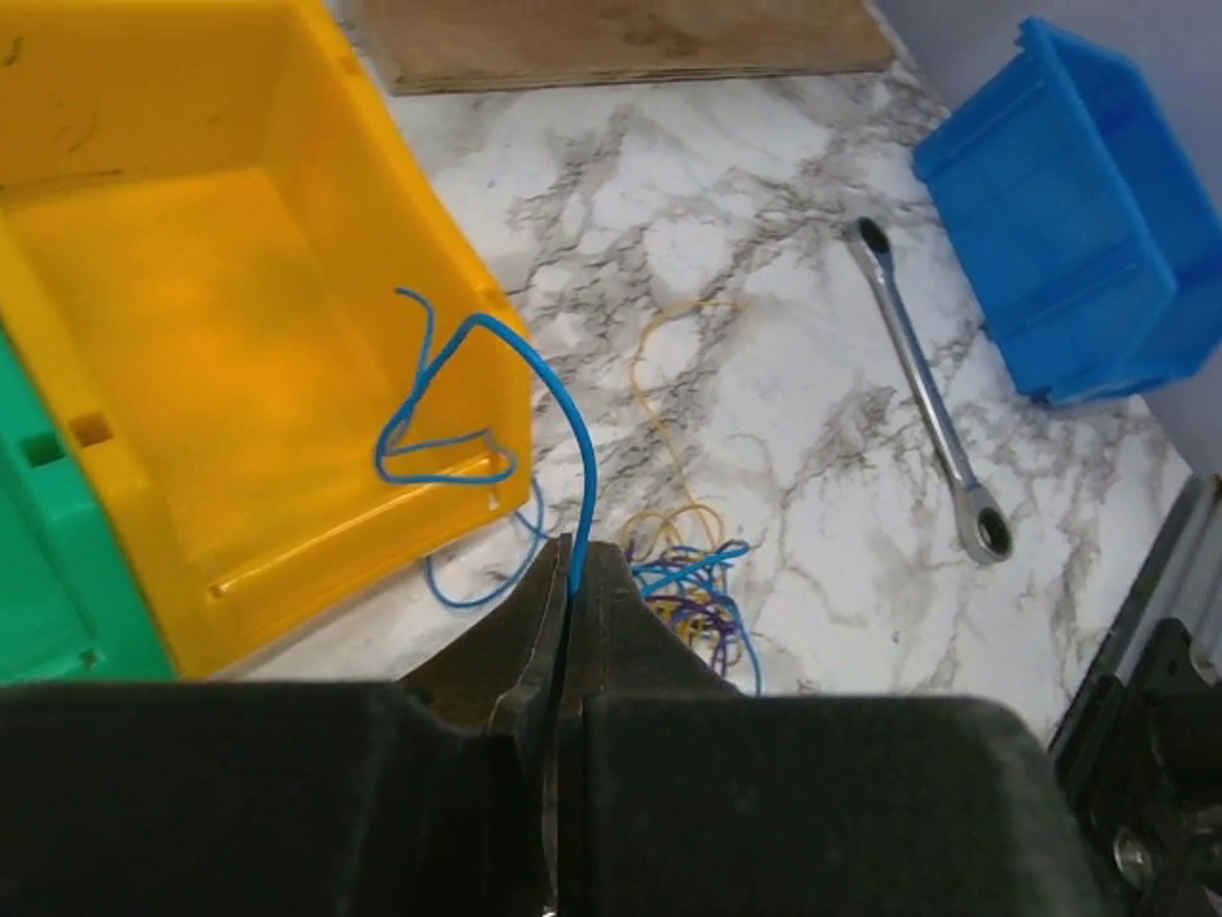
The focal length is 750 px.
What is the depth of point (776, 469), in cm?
37.6
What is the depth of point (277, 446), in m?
0.256
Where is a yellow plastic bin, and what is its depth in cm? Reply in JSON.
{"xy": [218, 205], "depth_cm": 27.4}
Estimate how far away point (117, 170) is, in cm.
25.2
